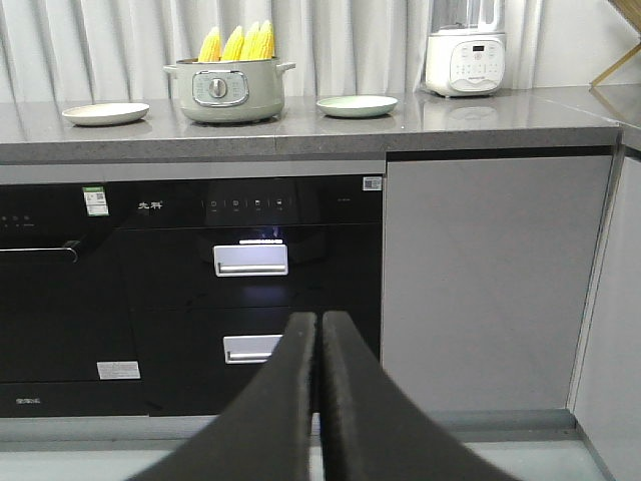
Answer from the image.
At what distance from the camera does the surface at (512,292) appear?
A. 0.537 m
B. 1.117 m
B.
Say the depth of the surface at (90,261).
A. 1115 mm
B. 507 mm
A.
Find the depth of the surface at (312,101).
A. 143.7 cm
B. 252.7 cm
A.
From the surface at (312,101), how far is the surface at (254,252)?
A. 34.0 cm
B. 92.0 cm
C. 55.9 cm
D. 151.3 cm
C.
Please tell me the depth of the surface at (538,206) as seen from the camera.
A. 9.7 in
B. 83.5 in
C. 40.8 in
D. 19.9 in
C.
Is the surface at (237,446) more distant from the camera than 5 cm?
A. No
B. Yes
B.
